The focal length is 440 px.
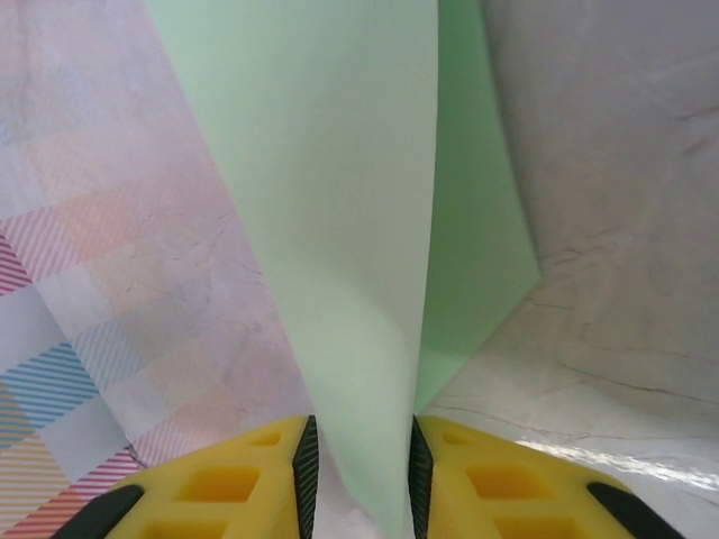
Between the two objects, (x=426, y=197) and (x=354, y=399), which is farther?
(x=354, y=399)

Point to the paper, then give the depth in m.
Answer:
(337, 225), 0.121 m

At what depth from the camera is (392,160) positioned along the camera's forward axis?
0.099 meters

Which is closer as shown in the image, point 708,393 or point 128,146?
point 708,393

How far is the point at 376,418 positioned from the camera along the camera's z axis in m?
0.150

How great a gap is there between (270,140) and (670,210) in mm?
96

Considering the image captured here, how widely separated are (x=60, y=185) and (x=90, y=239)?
38 millimetres

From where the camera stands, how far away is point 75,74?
190 millimetres

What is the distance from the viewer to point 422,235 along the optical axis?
4.02 inches

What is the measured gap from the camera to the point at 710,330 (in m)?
0.072

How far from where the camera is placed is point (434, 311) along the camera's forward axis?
0.111 meters

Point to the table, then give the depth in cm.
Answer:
(607,225), 7.6 cm

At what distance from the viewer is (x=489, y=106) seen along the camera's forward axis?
3.13 inches

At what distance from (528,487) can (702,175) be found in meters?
0.053

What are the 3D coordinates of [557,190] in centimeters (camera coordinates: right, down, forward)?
(3.7, -1.5, 7.9)

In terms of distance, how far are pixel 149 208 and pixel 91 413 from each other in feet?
1.751

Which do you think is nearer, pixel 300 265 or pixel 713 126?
pixel 713 126

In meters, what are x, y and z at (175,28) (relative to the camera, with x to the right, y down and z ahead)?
(-0.053, -0.072, 0.130)

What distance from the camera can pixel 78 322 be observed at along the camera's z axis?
1.466 feet
